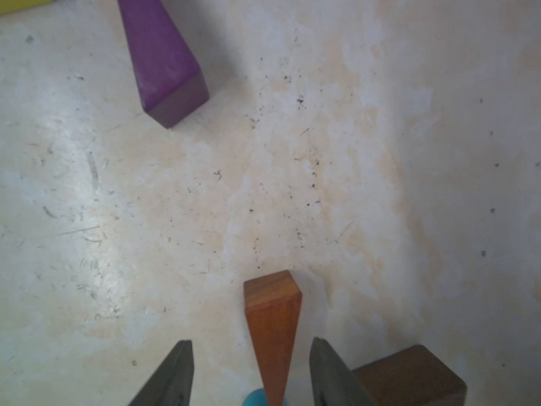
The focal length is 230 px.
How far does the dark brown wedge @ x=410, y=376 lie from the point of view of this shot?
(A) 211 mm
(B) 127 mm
B

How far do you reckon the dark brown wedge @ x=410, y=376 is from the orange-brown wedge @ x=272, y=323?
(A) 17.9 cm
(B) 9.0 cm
B

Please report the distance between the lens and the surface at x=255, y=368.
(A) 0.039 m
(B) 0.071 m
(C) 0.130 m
C

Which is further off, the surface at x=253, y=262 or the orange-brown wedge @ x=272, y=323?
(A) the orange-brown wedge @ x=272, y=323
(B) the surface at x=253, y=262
B

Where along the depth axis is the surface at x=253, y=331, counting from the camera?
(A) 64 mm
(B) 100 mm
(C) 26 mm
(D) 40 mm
B

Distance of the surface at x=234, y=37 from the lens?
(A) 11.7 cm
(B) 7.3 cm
A

